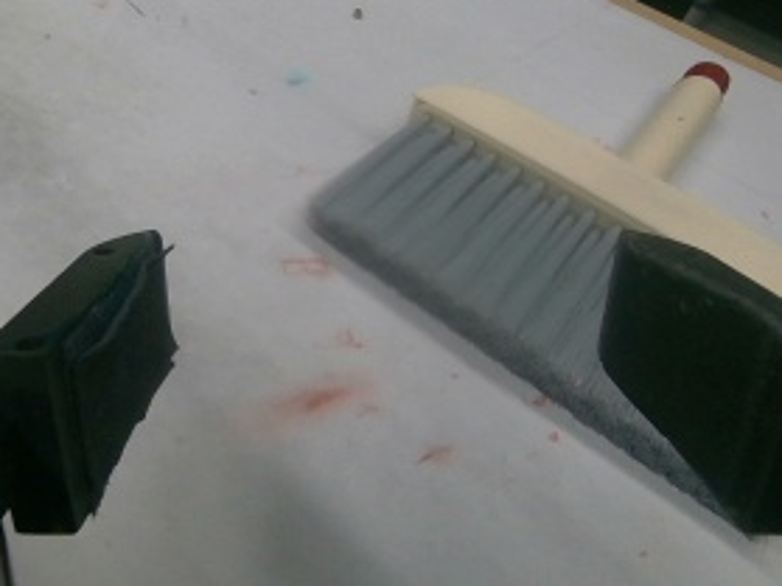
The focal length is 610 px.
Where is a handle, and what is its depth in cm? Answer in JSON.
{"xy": [660, 147], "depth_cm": 23.6}
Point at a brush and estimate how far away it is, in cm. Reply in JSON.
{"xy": [480, 211], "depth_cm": 19.7}
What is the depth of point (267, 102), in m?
0.240
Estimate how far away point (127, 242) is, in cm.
9.2
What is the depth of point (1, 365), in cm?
6.4
